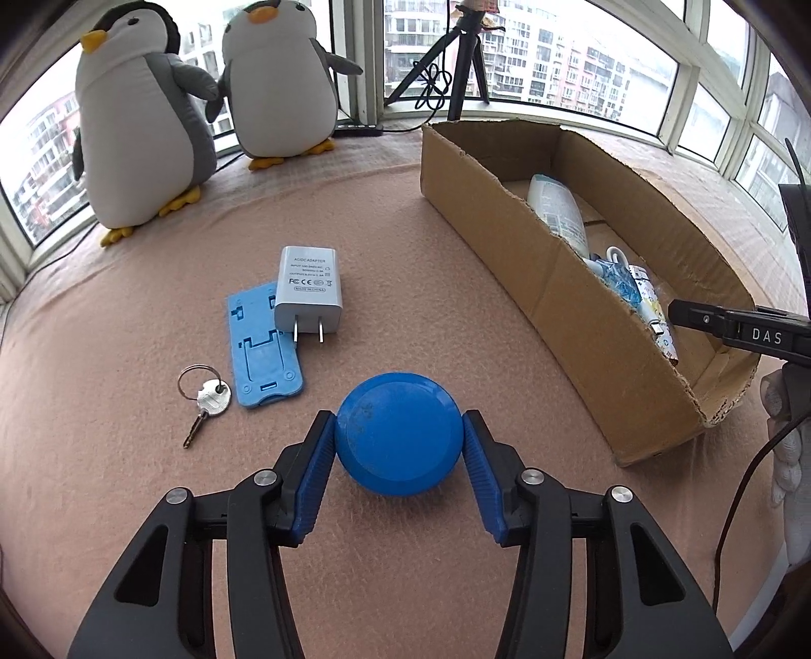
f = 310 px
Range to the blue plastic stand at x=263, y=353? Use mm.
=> 151 mm
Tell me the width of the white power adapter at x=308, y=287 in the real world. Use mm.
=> 33 mm
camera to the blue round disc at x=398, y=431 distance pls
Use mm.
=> 106 mm
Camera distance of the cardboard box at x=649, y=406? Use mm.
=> 95 mm
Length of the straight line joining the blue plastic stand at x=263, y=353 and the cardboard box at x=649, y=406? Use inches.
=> 7.2 in
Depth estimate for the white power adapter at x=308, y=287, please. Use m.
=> 0.150 m
